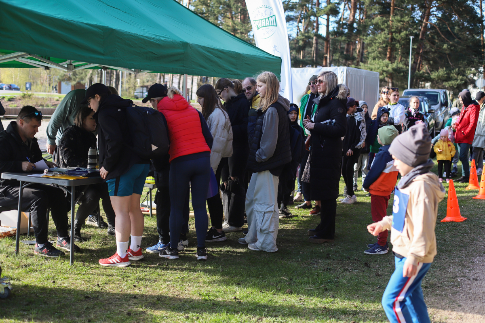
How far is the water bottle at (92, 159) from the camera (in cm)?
434.4
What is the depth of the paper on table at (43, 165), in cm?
429.7
